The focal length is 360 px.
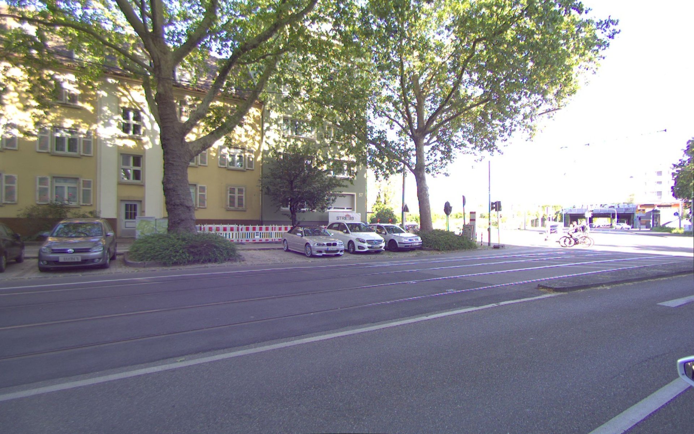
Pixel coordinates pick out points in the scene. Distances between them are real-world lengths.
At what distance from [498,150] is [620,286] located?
765 inches

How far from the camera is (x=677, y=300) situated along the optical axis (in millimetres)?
6736

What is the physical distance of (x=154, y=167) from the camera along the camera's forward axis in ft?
78.5

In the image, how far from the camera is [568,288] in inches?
306

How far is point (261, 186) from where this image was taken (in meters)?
27.9

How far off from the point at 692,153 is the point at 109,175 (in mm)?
62200

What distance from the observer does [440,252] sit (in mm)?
17123

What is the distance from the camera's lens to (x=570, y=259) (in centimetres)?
1356

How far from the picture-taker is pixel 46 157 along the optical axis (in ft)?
68.9

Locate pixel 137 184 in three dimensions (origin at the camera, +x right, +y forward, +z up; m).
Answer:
(-13.96, 23.37, 2.20)

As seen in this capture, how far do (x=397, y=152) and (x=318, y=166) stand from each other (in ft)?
33.2

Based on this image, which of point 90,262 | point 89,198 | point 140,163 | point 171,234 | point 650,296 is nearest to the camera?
point 650,296

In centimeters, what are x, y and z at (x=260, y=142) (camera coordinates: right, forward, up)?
(-699, 2793, 583)

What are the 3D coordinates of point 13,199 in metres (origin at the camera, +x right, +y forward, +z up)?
(-19.09, 20.22, 1.12)

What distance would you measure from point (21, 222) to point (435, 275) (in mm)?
21306

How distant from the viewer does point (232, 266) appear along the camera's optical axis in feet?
36.6

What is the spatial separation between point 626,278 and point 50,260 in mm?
15881

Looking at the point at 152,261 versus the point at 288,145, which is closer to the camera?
the point at 152,261

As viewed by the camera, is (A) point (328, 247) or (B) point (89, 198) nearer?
(A) point (328, 247)

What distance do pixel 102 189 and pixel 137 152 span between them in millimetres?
3061

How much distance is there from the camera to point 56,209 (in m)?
21.1

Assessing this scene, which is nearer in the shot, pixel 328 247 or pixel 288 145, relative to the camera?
pixel 328 247

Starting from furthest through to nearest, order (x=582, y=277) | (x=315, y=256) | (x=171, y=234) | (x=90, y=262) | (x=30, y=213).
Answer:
(x=30, y=213), (x=315, y=256), (x=171, y=234), (x=90, y=262), (x=582, y=277)
